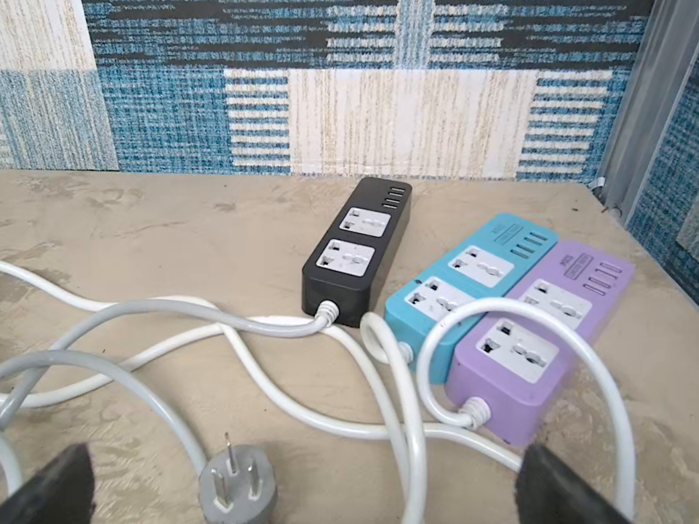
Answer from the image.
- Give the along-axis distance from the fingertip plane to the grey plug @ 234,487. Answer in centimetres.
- Around 6.1cm.
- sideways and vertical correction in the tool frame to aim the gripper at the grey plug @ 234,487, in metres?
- 0.033m left; 0.093m down.
